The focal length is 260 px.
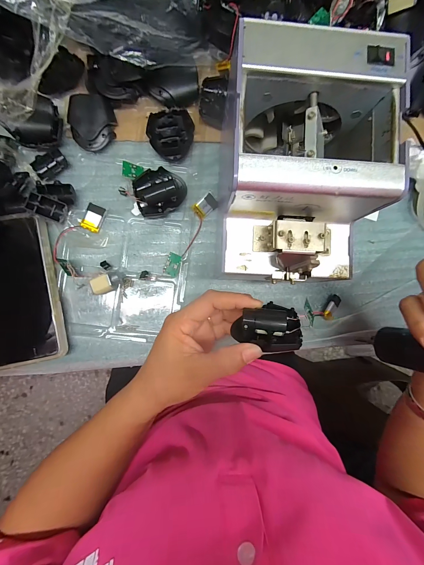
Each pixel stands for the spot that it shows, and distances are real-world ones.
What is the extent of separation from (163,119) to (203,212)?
120 millimetres

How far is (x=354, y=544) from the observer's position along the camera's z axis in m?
0.164

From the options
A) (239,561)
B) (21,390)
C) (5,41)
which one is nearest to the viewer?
(239,561)

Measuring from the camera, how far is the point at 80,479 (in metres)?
0.240

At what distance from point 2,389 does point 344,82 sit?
1323 mm

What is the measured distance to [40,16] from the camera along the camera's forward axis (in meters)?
0.201

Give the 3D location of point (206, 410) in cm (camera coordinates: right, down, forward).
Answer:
(-0.6, 14.5, 29.1)

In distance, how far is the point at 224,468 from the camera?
206mm

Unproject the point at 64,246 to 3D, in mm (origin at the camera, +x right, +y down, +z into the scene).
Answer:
(-172, -42, 300)

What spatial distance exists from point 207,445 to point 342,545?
11.3cm

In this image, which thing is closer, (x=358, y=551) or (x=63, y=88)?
(x=358, y=551)

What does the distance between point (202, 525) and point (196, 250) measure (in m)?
0.251

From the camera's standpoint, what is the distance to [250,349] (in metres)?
0.207

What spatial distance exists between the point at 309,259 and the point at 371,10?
0.280 metres

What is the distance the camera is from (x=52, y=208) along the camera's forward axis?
290mm

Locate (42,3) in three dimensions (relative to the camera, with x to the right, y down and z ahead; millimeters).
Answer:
(-131, -216, 199)

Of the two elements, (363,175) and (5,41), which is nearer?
(363,175)

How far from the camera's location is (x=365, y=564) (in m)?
0.156

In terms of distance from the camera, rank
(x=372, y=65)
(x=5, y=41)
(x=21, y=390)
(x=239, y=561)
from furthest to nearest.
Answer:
(x=21, y=390) > (x=5, y=41) > (x=372, y=65) > (x=239, y=561)

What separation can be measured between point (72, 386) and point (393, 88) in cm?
118.7

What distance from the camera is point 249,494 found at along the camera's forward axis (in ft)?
0.608

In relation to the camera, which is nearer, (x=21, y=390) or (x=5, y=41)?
(x=5, y=41)

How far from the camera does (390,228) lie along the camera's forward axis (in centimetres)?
33.5
